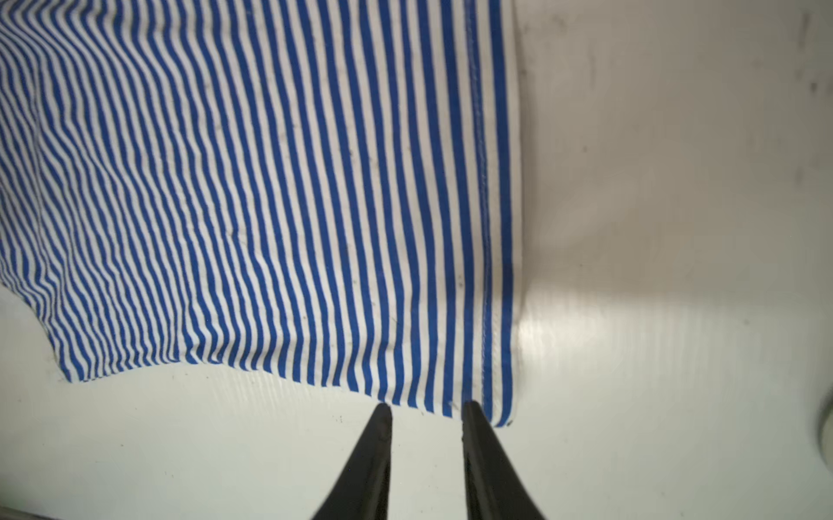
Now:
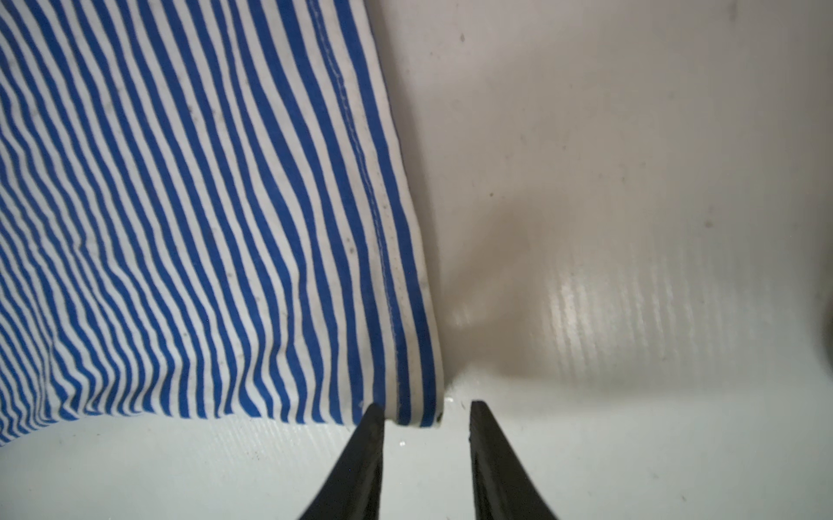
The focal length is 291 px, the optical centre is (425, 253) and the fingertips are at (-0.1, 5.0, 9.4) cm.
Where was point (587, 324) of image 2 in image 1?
[631, 374]
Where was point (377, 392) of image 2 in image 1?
[464, 397]
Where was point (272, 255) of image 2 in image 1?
[394, 274]
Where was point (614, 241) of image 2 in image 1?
[668, 319]
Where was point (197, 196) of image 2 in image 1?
[341, 218]
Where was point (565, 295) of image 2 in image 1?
[620, 350]
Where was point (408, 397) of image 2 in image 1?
[490, 405]
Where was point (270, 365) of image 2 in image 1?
[378, 356]
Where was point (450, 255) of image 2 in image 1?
[536, 302]
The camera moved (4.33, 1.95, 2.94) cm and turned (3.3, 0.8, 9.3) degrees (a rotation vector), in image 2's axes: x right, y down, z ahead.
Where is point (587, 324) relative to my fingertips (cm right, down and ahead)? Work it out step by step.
In image 1: (631, 374)
Lens distortion: small
Corrected for the turn = (631, 374) rotated by (-3.3, -0.8, -9.3) degrees = (648, 357)
Shift in x = 648 - 587 = 61 px
Pixels from centre = 648 - 425 = 223 px
Depth = (focal length × move right - pixels from centre × move ahead) / shift = (291 × 4.33 - 223 × 2.94) / 61 = (1260.03 - 655.62) / 61 = 604.41 / 61 = 9.9 cm
Right of the camera = (x - centre x) × depth / focal length = (587 - 425) × 9.9 / 291 = 5.5 cm
Down from the camera = (y - centre y) × depth / focal length = (324 - 253) × 9.9 / 291 = 2.4 cm
Offset = (right, down, depth) - fingertips = (5.5, 2.4, 9.9) - (-0.1, 5.0, 9.4) = (5.6, -2.6, 0.5) cm
Would closing now pinch that exact spot? no
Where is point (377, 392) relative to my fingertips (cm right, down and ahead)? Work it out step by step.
In image 1: (464, 397)
Lens distortion: small
Corrected for the turn = (464, 397) rotated by (-3.3, -0.8, -9.3) degrees = (486, 410)
Shift in x = 486 - 377 = 109 px
Pixels from centre = 486 - 425 = 61 px
Depth = (focal length × move right - pixels from centre × move ahead) / shift = (291 × 4.33 - 61 × 2.94) / 109 = (1260.03 - 179.34) / 109 = 1080.69 / 109 = 9.9 cm
Right of the camera ≈ -1.7 cm
Down from the camera ≈ 4.5 cm
Offset = (right, down, depth) - fingertips = (-1.7, 4.5, 9.9) - (-0.1, 5.0, 9.4) = (-1.6, -0.5, 0.5) cm
Would closing now pinch that exact spot? maybe
